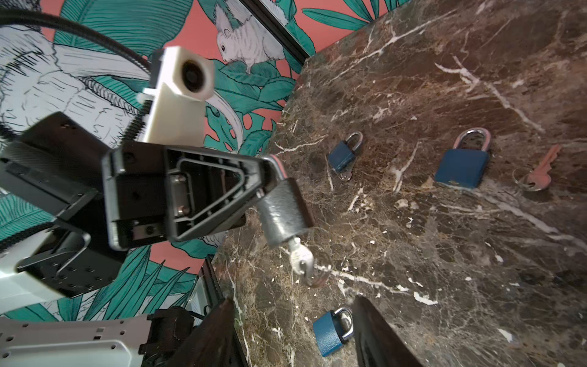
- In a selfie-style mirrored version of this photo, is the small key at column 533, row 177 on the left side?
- yes
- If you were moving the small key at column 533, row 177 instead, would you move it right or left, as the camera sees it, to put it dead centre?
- left
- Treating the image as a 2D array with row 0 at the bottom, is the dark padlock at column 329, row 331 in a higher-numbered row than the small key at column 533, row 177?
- no
